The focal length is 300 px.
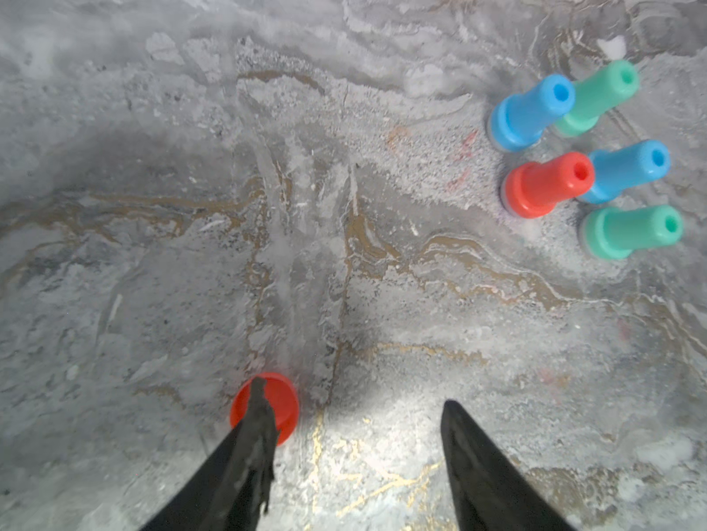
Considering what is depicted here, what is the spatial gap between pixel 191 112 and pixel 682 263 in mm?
269

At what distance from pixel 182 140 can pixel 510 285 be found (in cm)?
16.4

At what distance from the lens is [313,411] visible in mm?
130

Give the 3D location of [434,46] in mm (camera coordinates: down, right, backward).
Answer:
(-105, 41, -147)

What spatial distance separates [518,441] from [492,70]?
0.577 feet

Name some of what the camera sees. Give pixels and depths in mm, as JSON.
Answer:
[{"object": "red stamp", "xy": [545, 183], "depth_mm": 130}, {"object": "counter", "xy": [123, 275], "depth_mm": 120}, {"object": "red cap", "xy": [283, 404], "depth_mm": 121}]

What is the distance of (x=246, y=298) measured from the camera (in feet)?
0.417

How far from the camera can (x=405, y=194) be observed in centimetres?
14.1

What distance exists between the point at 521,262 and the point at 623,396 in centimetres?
8.7

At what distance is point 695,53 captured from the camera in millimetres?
177

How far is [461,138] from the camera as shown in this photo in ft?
0.484

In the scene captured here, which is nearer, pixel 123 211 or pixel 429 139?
pixel 123 211

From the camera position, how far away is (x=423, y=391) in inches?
5.47

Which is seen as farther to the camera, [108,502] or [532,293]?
[532,293]

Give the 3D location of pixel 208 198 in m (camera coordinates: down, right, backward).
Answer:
(-0.027, -0.061, -0.126)

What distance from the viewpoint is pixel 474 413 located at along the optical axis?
14.3cm

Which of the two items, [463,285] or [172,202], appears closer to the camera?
[172,202]

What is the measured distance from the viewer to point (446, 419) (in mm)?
96
